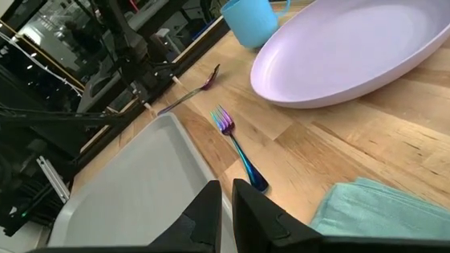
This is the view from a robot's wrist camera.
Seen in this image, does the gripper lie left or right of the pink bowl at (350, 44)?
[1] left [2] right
1
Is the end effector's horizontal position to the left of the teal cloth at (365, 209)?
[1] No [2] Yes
2
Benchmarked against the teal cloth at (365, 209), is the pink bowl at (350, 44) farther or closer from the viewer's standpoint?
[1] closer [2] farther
2
